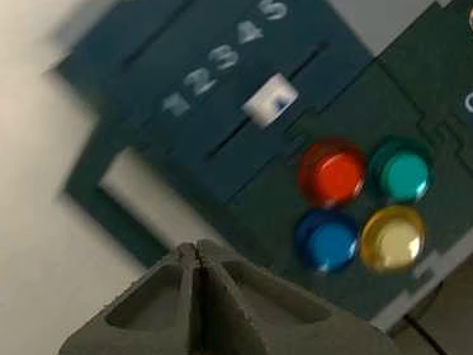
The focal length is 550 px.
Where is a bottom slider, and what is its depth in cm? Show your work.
Location: (269, 96)
Endpoints: (252, 120), (289, 82)
Span in pixels = √((289 − 252)² + (120 − 82)²) = 53 px
Physical span ≈ 2.4 cm
Distance = focal length × physical span ÷ span in pixels = 550 × 2.4 ÷ 53 = 24.9 cm
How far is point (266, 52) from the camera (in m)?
0.24
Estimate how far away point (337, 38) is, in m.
0.25
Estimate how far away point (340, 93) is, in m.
0.25
